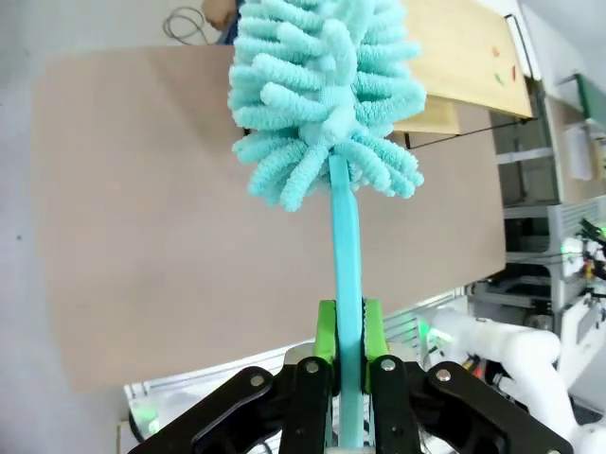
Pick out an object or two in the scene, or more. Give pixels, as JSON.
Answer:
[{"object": "blue-green duster", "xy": [322, 95]}]

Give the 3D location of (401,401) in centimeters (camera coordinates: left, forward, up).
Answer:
(-2.8, 8.7, -4.8)

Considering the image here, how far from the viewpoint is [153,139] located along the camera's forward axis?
541 millimetres

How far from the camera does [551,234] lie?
1.566 metres

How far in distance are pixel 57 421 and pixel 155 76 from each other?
1598 mm

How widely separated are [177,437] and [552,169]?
12.695 ft

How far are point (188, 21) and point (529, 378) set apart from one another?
187.9cm

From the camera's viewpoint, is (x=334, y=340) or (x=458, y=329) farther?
(x=458, y=329)

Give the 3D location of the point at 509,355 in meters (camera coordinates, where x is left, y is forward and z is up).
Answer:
(-0.503, 0.701, -0.303)

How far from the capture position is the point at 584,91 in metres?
1.279

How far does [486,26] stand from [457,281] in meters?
0.656

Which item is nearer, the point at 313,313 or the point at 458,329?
the point at 313,313

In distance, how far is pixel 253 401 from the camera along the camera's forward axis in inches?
3.63

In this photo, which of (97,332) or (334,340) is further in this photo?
(97,332)

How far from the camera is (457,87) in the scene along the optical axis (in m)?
0.386

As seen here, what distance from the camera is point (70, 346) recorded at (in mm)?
472

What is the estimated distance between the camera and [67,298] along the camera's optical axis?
0.474 meters

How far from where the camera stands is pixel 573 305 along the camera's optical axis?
5.118 feet
